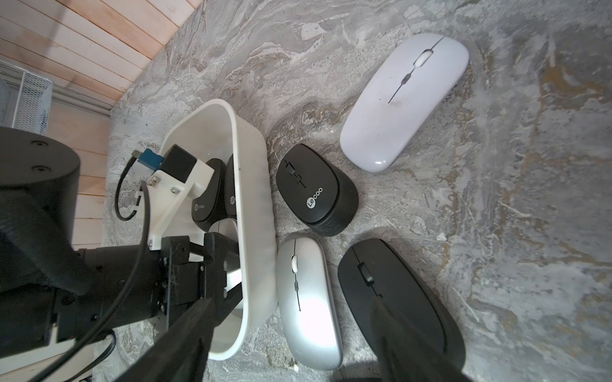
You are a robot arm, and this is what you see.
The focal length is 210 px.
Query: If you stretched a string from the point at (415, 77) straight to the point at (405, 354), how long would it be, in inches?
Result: 6.7 inches.
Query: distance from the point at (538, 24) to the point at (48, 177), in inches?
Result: 12.1 inches.
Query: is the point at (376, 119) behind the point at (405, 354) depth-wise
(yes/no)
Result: Yes.
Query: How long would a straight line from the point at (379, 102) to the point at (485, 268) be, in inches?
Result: 5.4 inches.
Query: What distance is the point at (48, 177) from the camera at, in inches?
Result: 4.1 inches.
